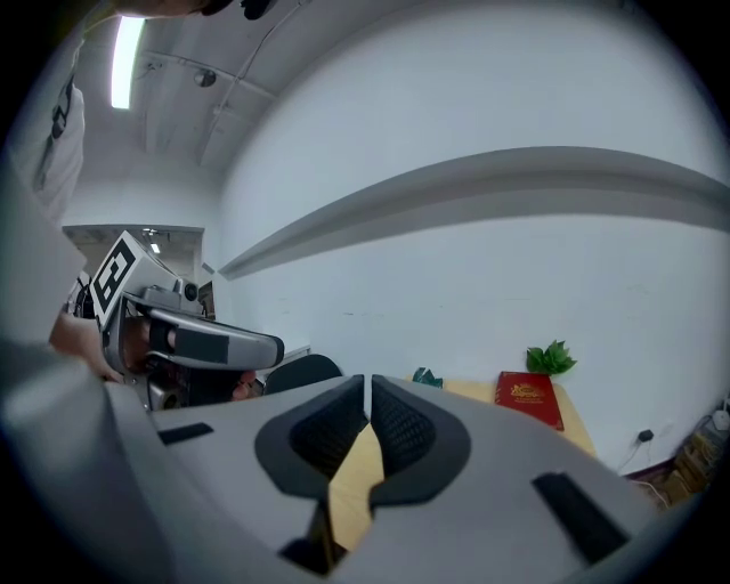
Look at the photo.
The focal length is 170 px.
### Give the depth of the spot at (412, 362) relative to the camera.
~71.0 cm

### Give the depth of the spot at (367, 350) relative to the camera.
~83.7 cm

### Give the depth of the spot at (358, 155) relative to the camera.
~58.7 cm

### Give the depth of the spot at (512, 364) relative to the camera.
~48.7 cm

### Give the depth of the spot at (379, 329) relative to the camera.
~79.0 cm

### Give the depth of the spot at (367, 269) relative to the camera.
~79.9 cm

